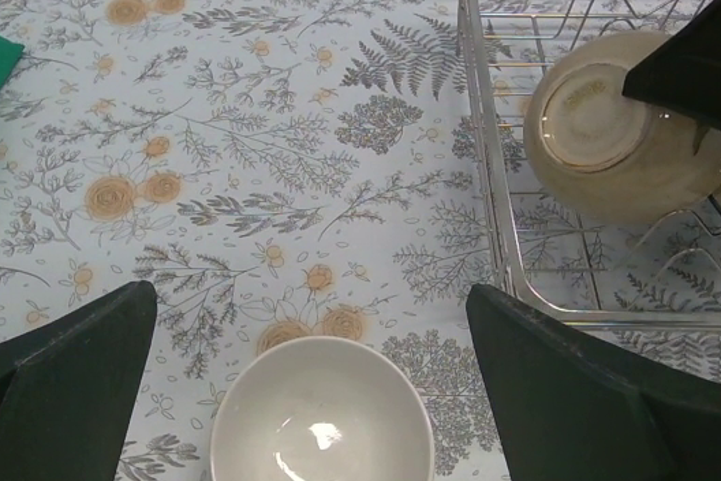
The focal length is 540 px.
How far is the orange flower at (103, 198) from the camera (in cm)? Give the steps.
Actual size ≈ 3.9 cm
Edge pixels: (85, 198), (134, 198)
Size in pixels = 134 − 85 = 49 px
Distance from the camera = focal length × actual size ÷ size in pixels = 540 × 3.9 ÷ 49 = 43.0 cm
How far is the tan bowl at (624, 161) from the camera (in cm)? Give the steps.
Actual size ≈ 10.3 cm
Edge pixels: (566, 56), (675, 209)
Size in pixels = √((675 − 566)² + (209 − 56)²) = 188 px
Distance from the camera = focal length × actual size ÷ size in pixels = 540 × 10.3 ÷ 188 = 29.6 cm
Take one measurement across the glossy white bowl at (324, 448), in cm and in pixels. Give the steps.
Actual size ≈ 11.6 cm
Edge pixels: (210, 445), (433, 445)
Size in pixels = 433 − 210 = 223 px
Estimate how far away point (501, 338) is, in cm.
12.6
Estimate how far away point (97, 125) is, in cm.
44.4
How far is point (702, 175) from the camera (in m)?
0.279
